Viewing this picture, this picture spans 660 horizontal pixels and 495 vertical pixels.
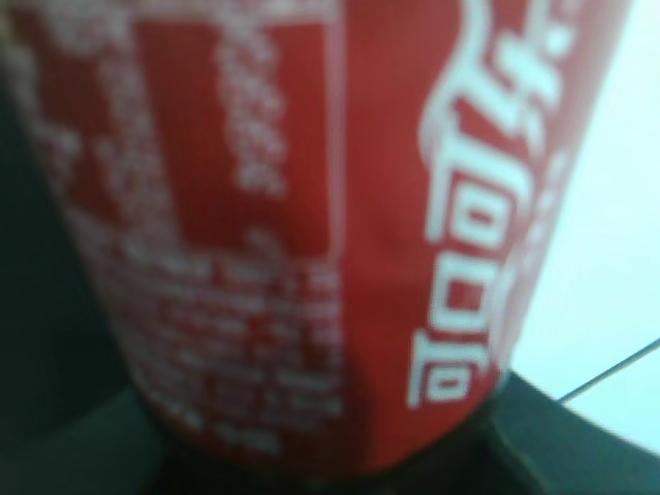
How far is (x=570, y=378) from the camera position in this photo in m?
0.295
